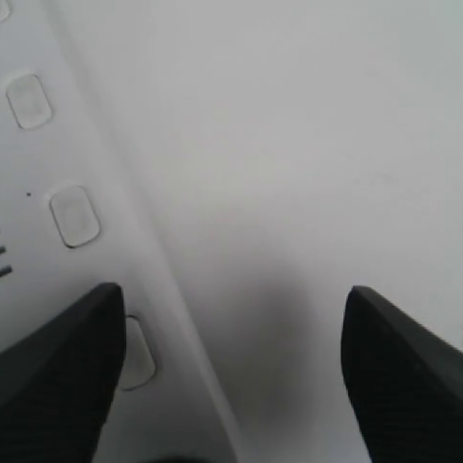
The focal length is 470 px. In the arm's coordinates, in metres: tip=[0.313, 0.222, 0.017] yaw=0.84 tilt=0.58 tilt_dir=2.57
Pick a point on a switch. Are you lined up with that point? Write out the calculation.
Switch: at (137, 353)
Going straight down, the gripper lands at: (240, 339)
Offset right in the picture ~ -0.026 m
Offset up in the picture ~ -0.004 m
Picture right, in the arm's axes = (cos(yaw), sin(yaw)) = (cos(0.84), sin(0.84)) = (0.667, 0.745)
Picture up, in the arm's axes = (-sin(yaw), cos(yaw)) = (-0.745, 0.667)
Move = offset right * picture right + offset up * picture up = -0.026 * (0.667, 0.745) + (-0.004) * (-0.745, 0.667) = (-0.014, -0.022) m
New position = tip + move = (0.313, 0.222) + (-0.014, -0.022) = (0.299, 0.200) m
Distance to move = sqrt((-0.014)**2 + (-0.022)**2) = 0.026 m
Lined up (within 0.02 m)? 0.026 >= 0.02, so no
